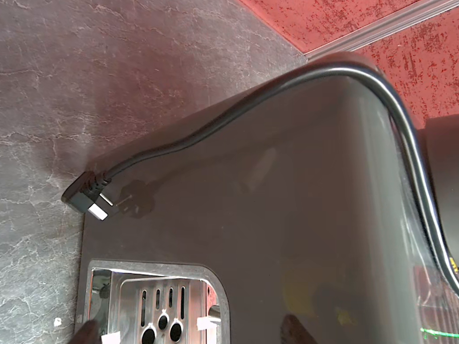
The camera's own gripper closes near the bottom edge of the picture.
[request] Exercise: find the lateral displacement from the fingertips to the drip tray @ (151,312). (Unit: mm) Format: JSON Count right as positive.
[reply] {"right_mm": -40}
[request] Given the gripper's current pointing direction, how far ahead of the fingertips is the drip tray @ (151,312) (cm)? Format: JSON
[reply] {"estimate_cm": 14.7}
